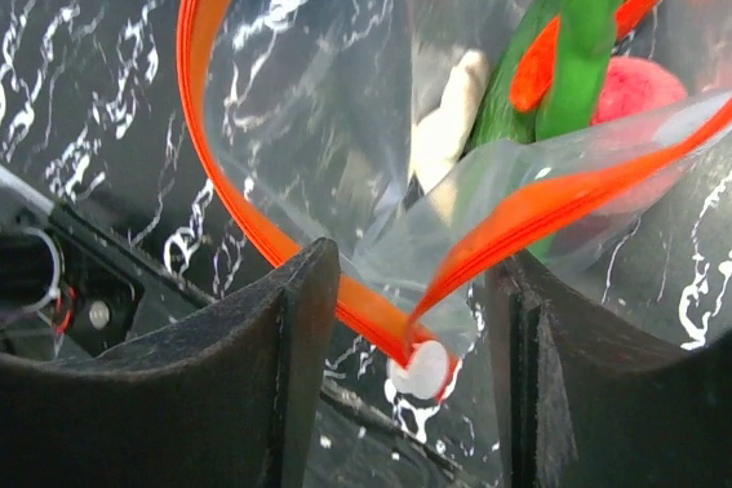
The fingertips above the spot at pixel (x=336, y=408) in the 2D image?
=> yes
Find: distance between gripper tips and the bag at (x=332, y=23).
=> 28.0 cm
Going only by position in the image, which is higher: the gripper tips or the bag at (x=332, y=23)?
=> the bag at (x=332, y=23)
